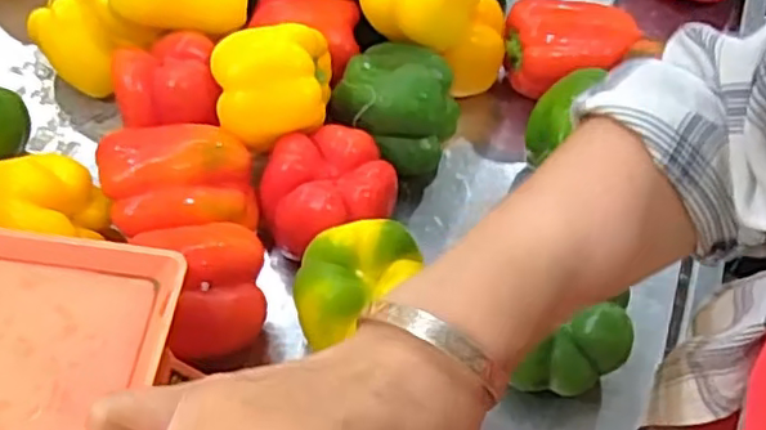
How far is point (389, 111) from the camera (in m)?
0.57
